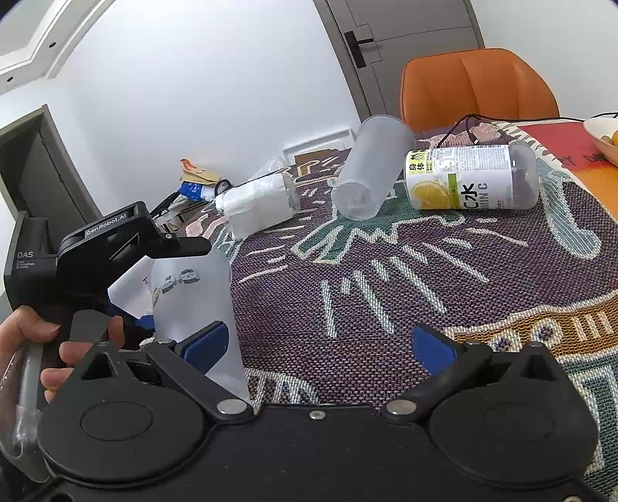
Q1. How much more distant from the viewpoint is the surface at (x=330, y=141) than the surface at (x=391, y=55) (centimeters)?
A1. 38 cm

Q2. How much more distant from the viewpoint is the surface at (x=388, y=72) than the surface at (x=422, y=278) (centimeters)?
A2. 115 cm

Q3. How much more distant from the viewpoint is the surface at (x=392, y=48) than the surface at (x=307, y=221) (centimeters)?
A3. 90 cm

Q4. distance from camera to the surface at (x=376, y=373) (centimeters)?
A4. 16 cm

